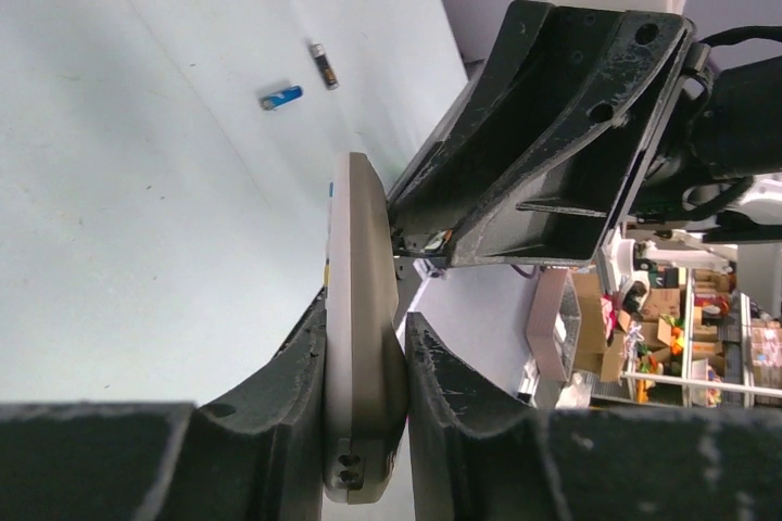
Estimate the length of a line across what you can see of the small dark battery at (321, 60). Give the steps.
True size: about 4.3 cm
Endpoints: (314, 44), (334, 88)
Size in pixels = sqrt((334 - 314)^2 + (88 - 44)^2) = 48 px
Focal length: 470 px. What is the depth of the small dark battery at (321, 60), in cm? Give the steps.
Depth = focal length * true size / size in pixels = 470 * 4.3 / 48 = 42.1 cm
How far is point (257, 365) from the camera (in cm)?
38.5
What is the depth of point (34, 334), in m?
0.26
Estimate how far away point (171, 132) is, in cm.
32.5
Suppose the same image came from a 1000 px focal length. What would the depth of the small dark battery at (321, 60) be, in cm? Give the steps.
Depth = focal length * true size / size in pixels = 1000 * 4.3 / 48 = 89.6 cm
